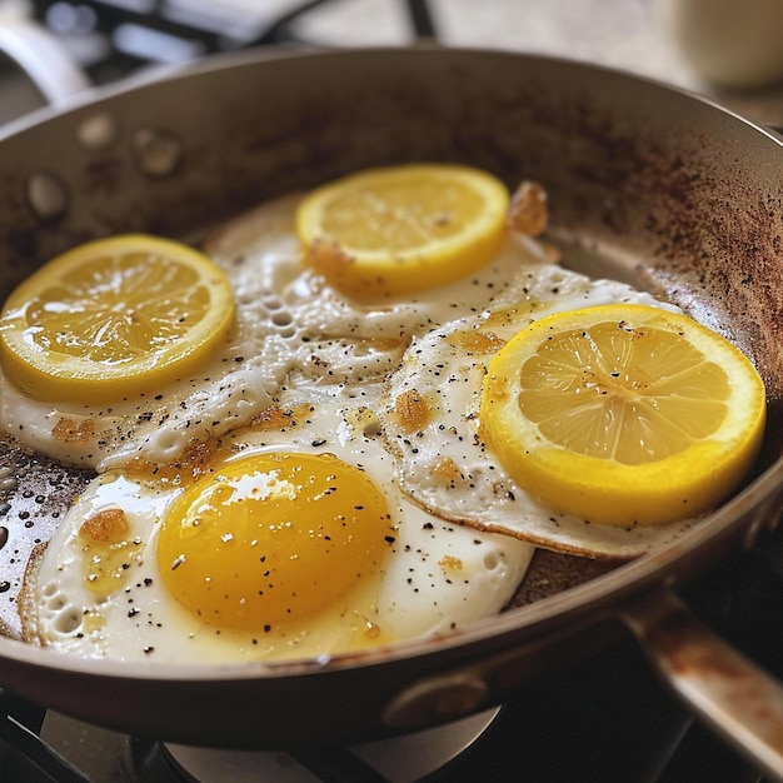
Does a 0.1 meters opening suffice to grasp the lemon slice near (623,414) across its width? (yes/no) yes
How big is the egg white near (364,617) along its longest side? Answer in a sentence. The physical length of the egg white near (364,617) comes to roughly 0.098 meters.
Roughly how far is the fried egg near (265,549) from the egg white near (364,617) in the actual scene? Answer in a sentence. The straight-line distance between the fried egg near (265,549) and the egg white near (364,617) is 0.023 meters.
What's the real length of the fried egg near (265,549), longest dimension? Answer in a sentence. Measured end to end, the fried egg near (265,549) is approximately 0.097 meters.
